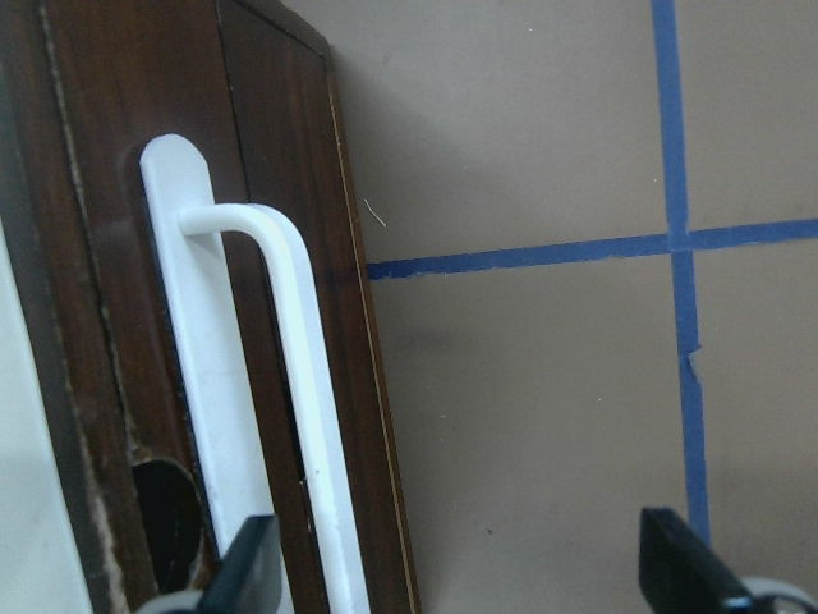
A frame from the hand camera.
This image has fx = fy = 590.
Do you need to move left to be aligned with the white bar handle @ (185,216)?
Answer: yes
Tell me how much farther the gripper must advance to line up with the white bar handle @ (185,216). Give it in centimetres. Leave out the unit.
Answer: 1.1
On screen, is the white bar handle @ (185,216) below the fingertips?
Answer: no
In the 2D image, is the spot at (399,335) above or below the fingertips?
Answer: above
